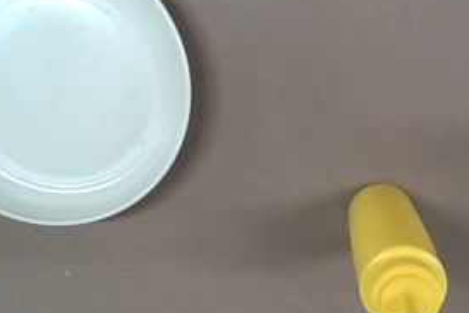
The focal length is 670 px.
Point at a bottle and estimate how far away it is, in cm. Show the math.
Position in the image: (392, 253)
Edges: (368, 311), (447, 282)
Apparent size = sqrt((447 - 368)^2 + (311 - 282)^2) = 84 px
True size: about 4.6 cm
Depth = focal length * true size / apparent size = 670 * 4.6 / 84 = 36.7 cm
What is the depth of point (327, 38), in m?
0.461
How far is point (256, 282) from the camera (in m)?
0.509
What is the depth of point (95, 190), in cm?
47.7
